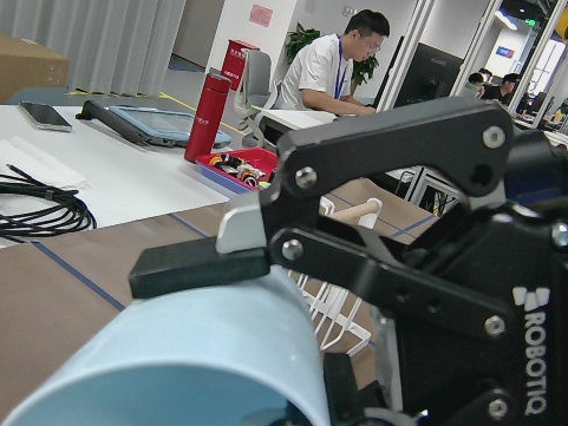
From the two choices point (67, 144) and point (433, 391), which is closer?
point (433, 391)

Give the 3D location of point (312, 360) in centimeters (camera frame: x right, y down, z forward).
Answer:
(0.7, 3.7, 13.8)

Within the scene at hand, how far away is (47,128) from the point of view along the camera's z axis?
4.090ft

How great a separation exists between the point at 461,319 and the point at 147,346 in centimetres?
8.1

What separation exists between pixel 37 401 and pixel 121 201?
3.084ft

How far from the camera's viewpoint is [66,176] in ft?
3.459

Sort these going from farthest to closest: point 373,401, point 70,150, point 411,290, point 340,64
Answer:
point 340,64
point 70,150
point 373,401
point 411,290

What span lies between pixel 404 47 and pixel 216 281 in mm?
1272

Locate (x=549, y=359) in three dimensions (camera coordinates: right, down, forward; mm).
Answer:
(75, 41, 156)

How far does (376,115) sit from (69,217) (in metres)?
0.842

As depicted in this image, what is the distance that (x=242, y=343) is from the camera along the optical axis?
122 millimetres

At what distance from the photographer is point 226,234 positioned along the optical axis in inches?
5.87

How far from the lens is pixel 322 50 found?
104.92 inches

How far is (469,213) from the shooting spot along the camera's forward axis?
0.507ft

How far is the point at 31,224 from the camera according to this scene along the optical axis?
0.825 m

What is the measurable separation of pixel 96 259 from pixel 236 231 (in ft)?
1.935

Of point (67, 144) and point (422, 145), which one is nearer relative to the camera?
point (422, 145)

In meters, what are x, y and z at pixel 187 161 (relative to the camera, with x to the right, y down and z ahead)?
(-0.242, -0.130, 1.362)

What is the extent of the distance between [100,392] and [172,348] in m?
0.054

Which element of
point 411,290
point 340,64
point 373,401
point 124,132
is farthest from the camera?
point 340,64

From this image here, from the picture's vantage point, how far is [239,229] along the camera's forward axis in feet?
0.486

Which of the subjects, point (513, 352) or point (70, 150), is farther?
point (70, 150)

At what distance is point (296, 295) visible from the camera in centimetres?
17.1
